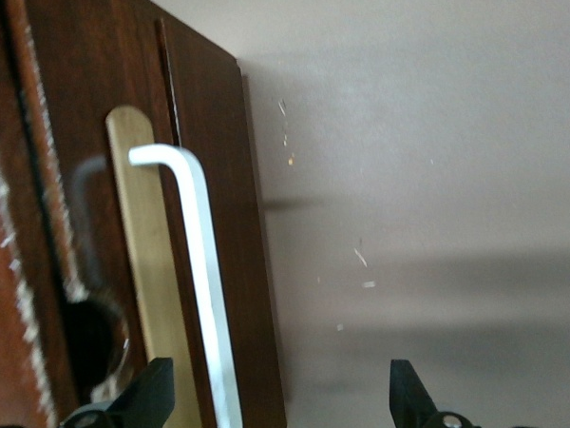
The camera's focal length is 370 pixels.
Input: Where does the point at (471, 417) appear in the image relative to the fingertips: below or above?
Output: below
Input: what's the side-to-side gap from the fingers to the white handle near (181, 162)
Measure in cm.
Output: left 4.5 cm
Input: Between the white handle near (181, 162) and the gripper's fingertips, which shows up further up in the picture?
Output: the white handle near (181, 162)
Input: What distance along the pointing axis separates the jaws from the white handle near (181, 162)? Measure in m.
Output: 0.009 m
